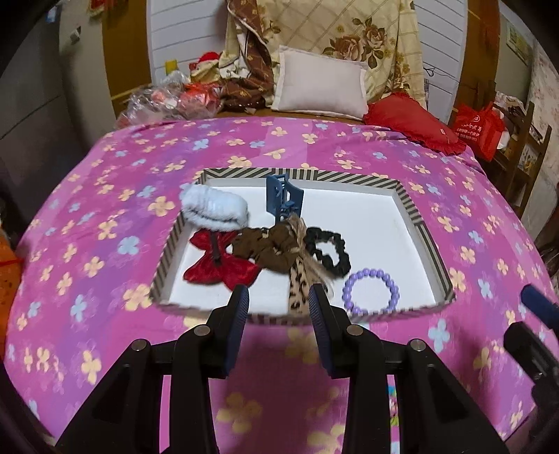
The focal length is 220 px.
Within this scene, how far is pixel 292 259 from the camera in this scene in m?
0.220

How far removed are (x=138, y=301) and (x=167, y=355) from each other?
189 mm

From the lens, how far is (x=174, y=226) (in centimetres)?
23.4

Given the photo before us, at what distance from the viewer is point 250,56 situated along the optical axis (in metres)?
0.656

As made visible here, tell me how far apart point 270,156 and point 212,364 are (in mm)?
387

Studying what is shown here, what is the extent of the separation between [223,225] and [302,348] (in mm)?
167

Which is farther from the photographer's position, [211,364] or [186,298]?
[186,298]

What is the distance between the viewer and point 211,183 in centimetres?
33.7

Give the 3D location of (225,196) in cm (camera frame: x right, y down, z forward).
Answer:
(-6.8, -4.9, 26.2)

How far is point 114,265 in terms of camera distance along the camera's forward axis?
0.766 ft

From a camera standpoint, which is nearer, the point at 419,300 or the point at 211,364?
the point at 211,364

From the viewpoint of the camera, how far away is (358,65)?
29.04 inches

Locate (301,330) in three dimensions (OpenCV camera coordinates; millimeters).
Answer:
(21, 95, 198)

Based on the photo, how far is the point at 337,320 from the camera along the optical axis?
0.280ft

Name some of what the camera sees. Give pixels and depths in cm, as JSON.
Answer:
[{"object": "striped box", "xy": [409, 203], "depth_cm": 29.0}, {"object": "leopard-print strip", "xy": [300, 283], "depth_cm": 19.9}]

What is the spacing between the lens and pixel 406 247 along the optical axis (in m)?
0.270

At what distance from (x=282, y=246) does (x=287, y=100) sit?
2.460 ft

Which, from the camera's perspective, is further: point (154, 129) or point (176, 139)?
point (154, 129)
